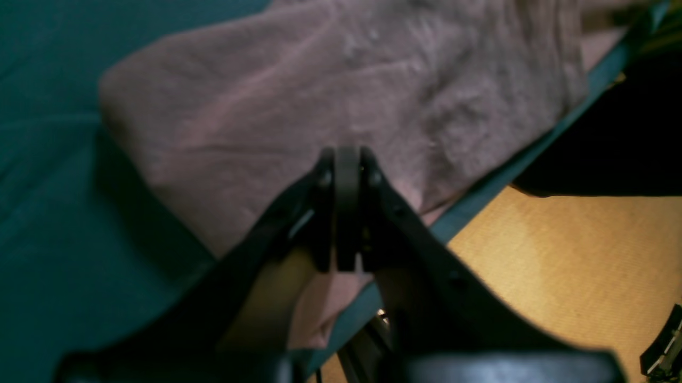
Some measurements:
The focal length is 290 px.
camera range to pixel (313, 149): 0.152 m
farther one between pixel (398, 181) and pixel (301, 276): pixel (398, 181)
pixel (319, 100) distance from viewpoint: 0.149 m
